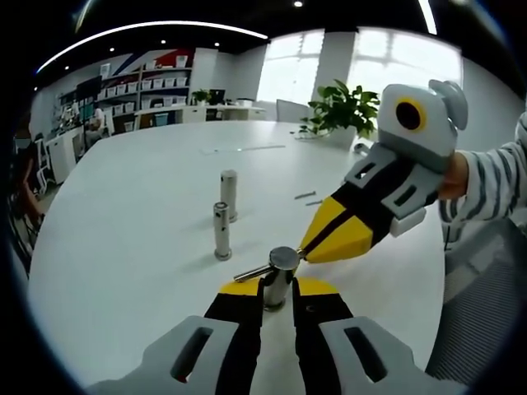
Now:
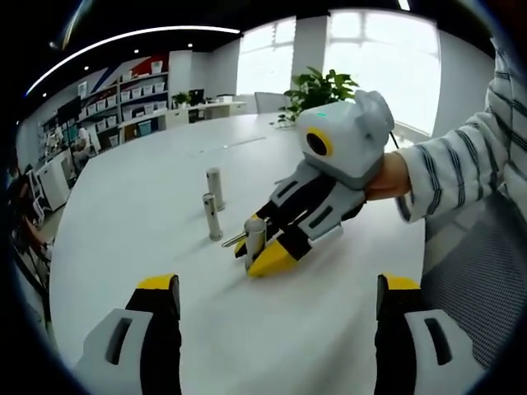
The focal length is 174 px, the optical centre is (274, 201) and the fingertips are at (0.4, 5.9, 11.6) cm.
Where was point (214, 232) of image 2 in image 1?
[221, 249]
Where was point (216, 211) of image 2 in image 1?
[228, 224]
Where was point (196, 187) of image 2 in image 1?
[205, 189]
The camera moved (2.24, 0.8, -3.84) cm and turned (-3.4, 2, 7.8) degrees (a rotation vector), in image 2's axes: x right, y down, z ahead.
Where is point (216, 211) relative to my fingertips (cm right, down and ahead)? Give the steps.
Same point in image 1: (228, 224)
Lens distortion: too large to triangulate
Depth by eye ≈ 19.3 cm
Right of the camera ≈ -6.8 cm
Down from the camera ≈ 1.2 cm
Offset = (right, down, depth) - fingertips = (-6.8, 1.2, 19.3) - (0.4, 5.9, 11.6) = (-7.2, -4.7, 7.7) cm
Between the fingers? no
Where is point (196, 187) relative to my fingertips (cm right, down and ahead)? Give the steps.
Same point in image 1: (205, 189)
Lens distortion: small
Corrected for the turn = (205, 189) rotated by (3.4, -2, -7.8) degrees = (196, 188)
Disparity in y = 188 - 187 = 1 px, too small to triangulate
Depth by eye ≈ 31.4 cm
Right of the camera ≈ -15.3 cm
Down from the camera ≈ -2.7 cm
Offset = (right, down, depth) - fingertips = (-15.3, -2.7, 31.4) - (0.4, 5.9, 11.6) = (-15.7, -8.6, 19.8) cm
Between the fingers? no
